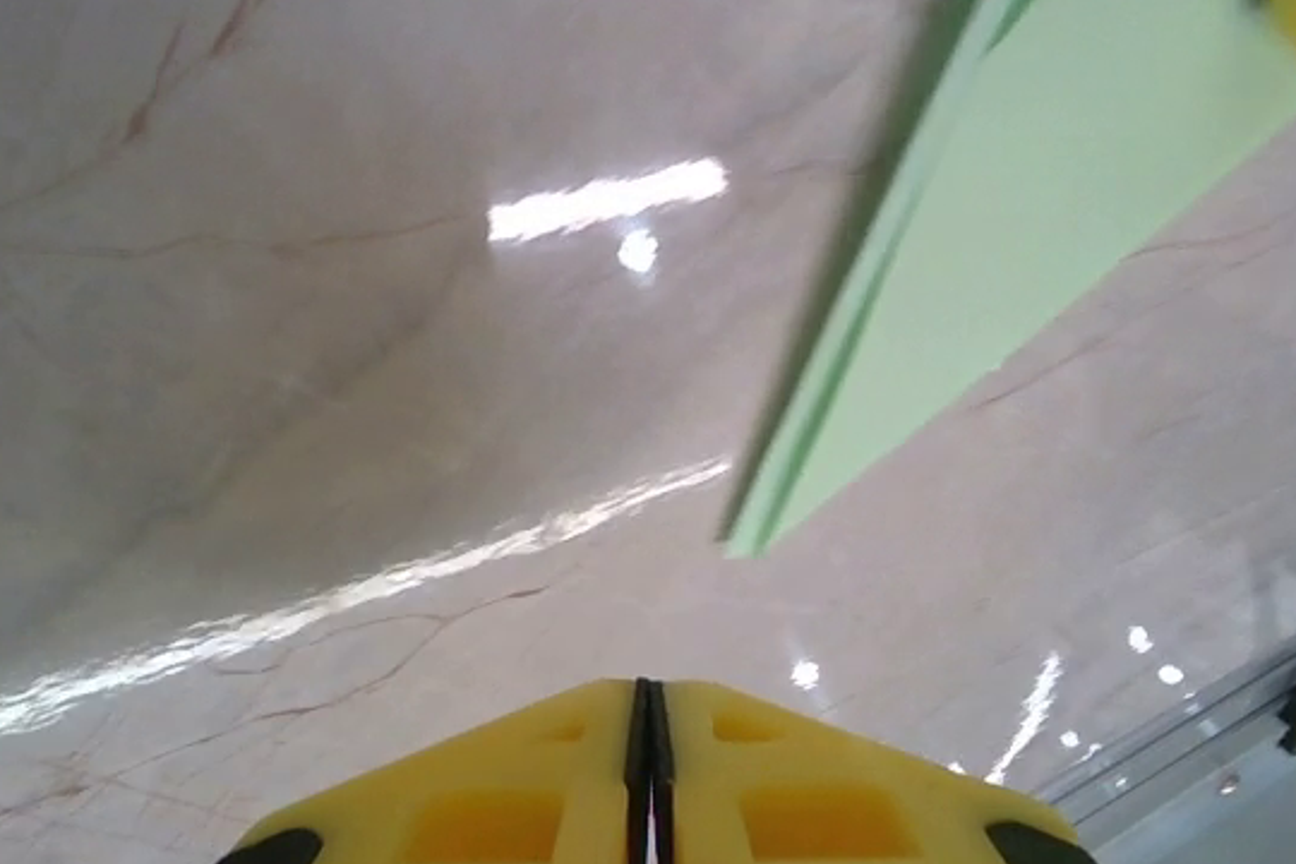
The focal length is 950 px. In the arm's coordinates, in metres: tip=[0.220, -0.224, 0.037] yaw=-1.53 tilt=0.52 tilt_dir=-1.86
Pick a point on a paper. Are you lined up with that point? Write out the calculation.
Paper: pixel (1100, 97)
Going straight down, the gripper lands at: (546, 563)
Gap right in the image ~ 0.074 m
Gap up in the image ~ 0.043 m
Image right, in the arm's axes = (cos(yaw), sin(yaw)) = (cos(-1.53), sin(-1.53)) = (0.041, -0.999)
Image up, in the arm's axes = (-sin(yaw), cos(yaw)) = (0.999, 0.041)
Move = gap right * image right + gap up * image up = 0.074 * (0.041, -0.999) + 0.043 * (0.999, 0.041) = (0.046, -0.072) m
Target = tip + move = (0.220, -0.224) + (0.046, -0.072) = (0.266, -0.296) m
Length of the move = sqrt(0.046**2 + (-0.072)**2) = 0.085 m
Lined up (within 0.02 m)? 0.085 >= 0.02, so no
